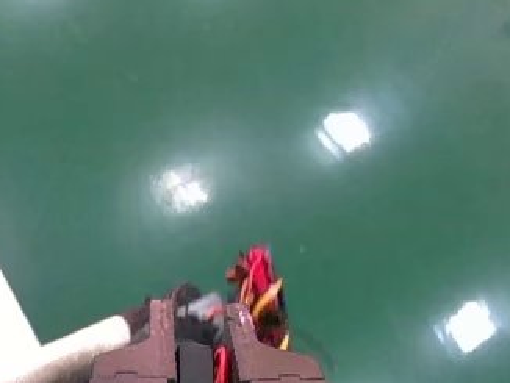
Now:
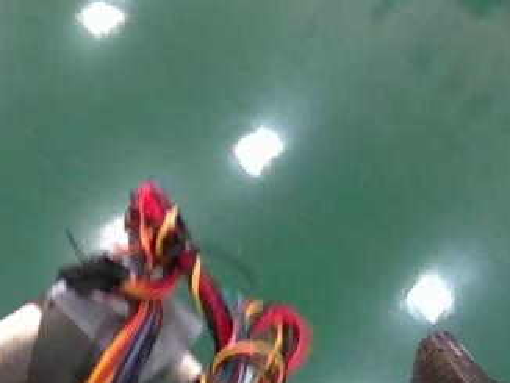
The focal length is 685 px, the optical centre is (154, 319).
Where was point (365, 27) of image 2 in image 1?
[491, 43]
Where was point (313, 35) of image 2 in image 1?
[436, 39]
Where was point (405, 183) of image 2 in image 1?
[482, 217]
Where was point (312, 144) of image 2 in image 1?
[401, 154]
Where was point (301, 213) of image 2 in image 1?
[370, 221]
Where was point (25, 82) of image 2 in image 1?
[140, 19]
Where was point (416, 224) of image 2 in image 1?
[480, 261]
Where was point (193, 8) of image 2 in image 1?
out of view
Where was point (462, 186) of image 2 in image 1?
out of view
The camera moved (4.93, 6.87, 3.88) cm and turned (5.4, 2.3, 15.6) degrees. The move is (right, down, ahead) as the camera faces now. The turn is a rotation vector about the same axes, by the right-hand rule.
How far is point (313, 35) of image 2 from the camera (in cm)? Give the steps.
Match in image 1: (436, 39)
Lens distortion: small
Without the rotation = (436, 39) rotated by (-5.4, -2.3, -15.6) degrees = (323, 56)
Disparity in y = 56 − 35 = 21 px
Pixels from centre = 56 − 319 = -263 px
Depth = (focal length × move down − pixels from centre × move ahead) / disparity = (685 × 6.87 − (-263) × 3.88) / 21 = (4705.95 − (-1020.44)) / 21 = 5726.39 / 21 = 272.7 cm
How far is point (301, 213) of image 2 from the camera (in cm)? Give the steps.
Match in image 1: (370, 221)
Lens distortion: small
Without the rotation = (370, 221) rotated by (-5.4, -2.3, -15.6) degrees = (313, 237)
Disparity in y = 237 − 213 = 24 px
Pixels from centre = 237 − 319 = -82 px
Depth = (focal length × move down − pixels from centre × move ahead) / disparity = (685 × 6.87 − (-82) × 3.88) / 24 = (4705.95 − (-318.16)) / 24 = 5024.11 / 24 = 209.3 cm
